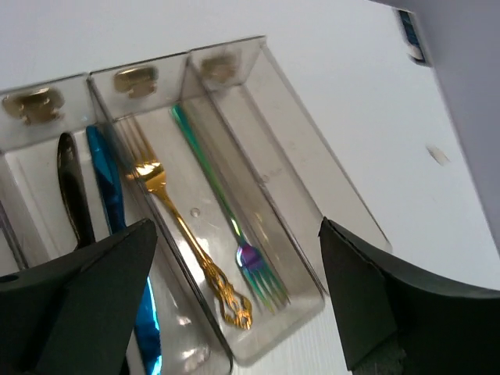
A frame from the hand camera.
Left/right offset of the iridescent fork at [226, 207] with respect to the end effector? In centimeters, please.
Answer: left by 1.6 centimeters
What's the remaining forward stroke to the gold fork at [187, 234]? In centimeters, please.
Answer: roughly 5.7 centimeters
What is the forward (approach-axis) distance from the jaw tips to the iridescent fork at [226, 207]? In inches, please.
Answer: roughly 3.6 inches
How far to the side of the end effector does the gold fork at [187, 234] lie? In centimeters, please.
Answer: left by 4.8 centimeters
